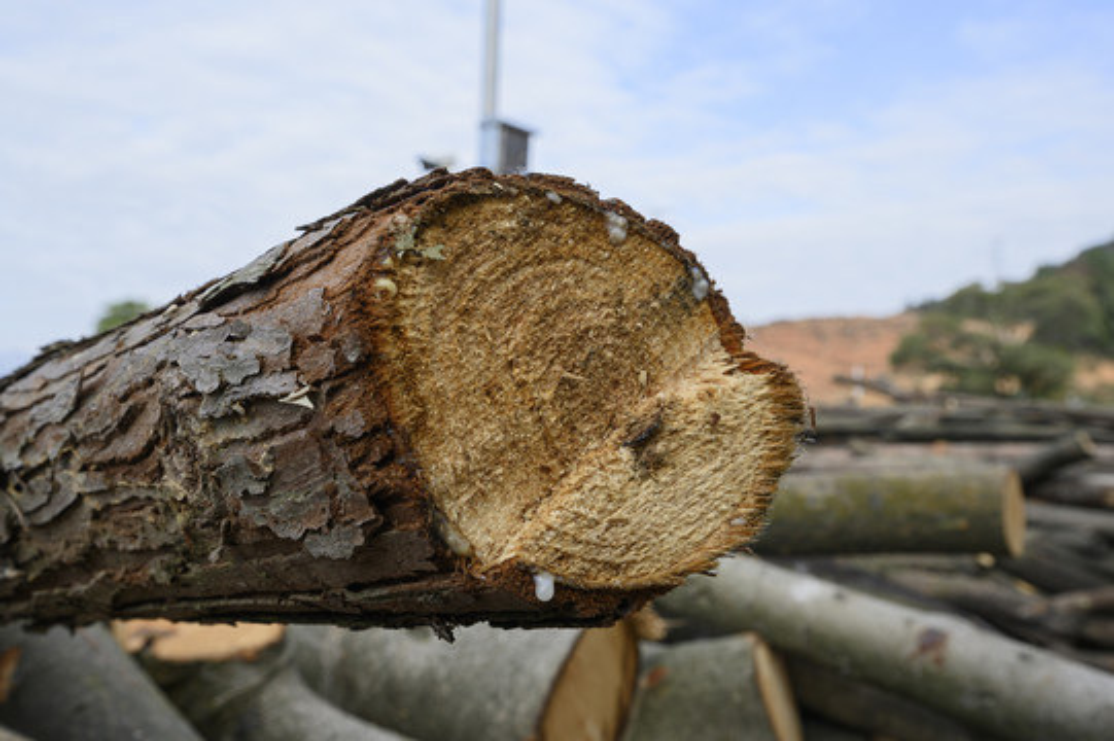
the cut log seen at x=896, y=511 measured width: 0.21 metres.
